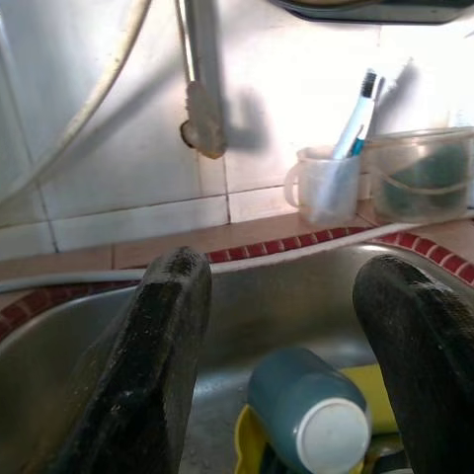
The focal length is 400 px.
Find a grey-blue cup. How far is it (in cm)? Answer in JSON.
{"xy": [311, 412], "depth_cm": 26.9}
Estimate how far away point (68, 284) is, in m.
0.35
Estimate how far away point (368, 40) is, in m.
0.43
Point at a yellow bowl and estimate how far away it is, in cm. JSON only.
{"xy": [250, 438], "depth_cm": 32.2}
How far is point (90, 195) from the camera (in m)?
0.40
